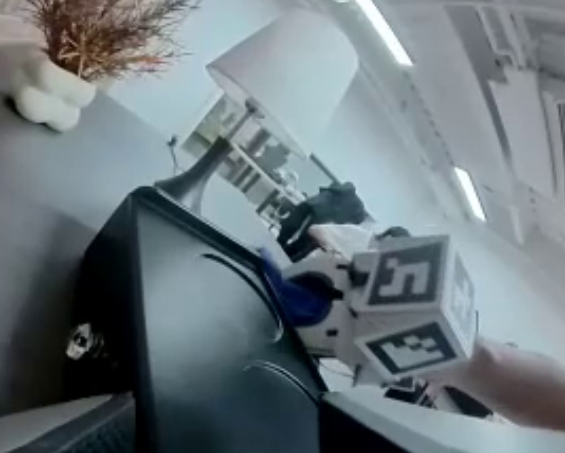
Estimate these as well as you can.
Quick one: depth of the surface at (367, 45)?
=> Roughly 3.10 m.
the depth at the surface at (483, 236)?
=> Roughly 4.08 m.
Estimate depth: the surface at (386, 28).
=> Roughly 2.36 m.
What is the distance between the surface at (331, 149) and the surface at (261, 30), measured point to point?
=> Roughly 3.53 m.
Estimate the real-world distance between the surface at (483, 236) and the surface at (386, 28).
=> Roughly 3.03 m.
